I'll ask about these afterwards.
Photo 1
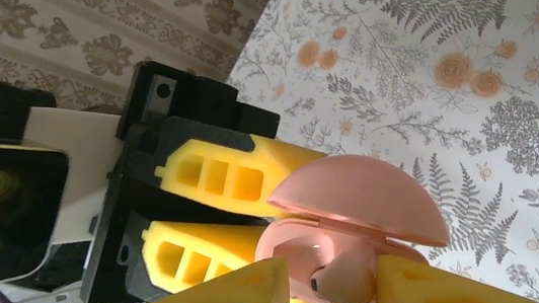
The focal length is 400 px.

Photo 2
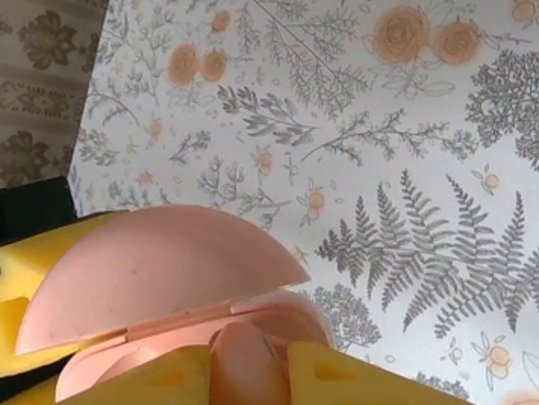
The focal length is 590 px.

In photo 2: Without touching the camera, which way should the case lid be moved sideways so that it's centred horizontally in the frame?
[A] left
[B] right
B
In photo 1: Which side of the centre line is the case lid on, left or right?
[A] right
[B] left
A
